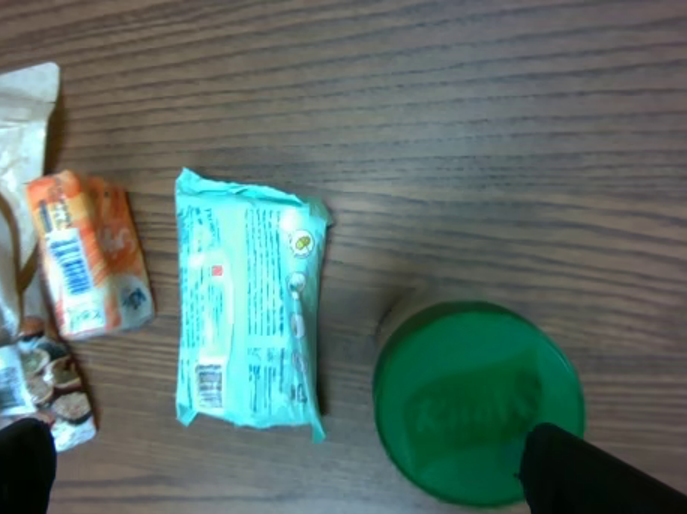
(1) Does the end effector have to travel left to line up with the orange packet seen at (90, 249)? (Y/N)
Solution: Y
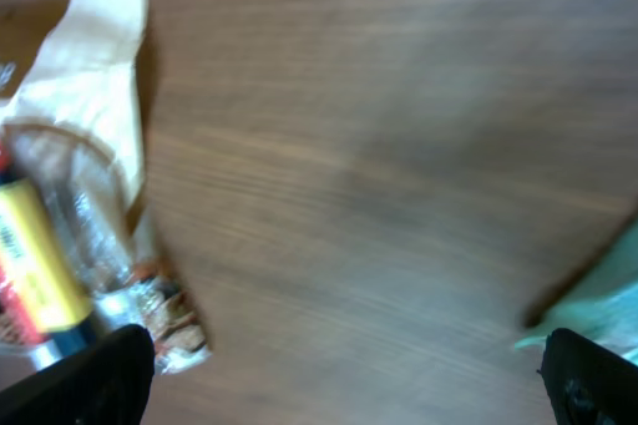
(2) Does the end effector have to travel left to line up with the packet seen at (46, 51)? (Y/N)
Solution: Y
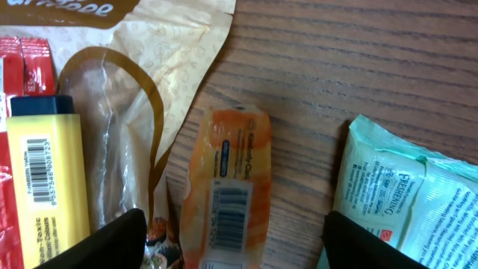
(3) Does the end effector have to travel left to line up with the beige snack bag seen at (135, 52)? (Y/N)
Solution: Y
